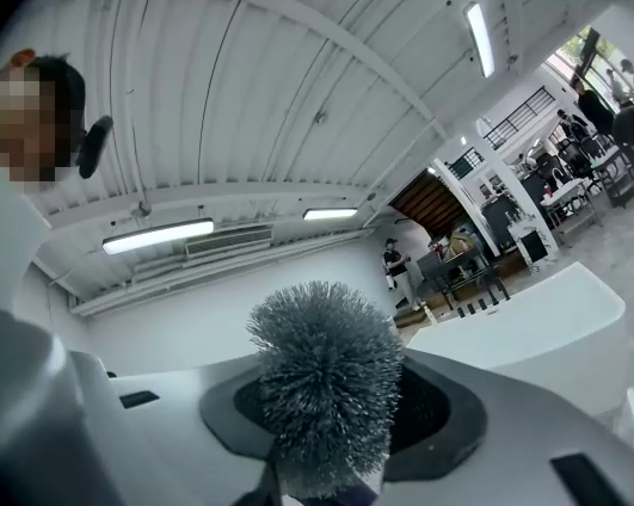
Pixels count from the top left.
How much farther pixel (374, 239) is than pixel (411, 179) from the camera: 1.67 m.
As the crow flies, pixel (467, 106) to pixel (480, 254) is 2.61 m.
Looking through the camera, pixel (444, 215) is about 3.79 m away.
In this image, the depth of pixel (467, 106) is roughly 1.94 m.
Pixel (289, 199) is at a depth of 2.58 m.
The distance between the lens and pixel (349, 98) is 1.52 m.
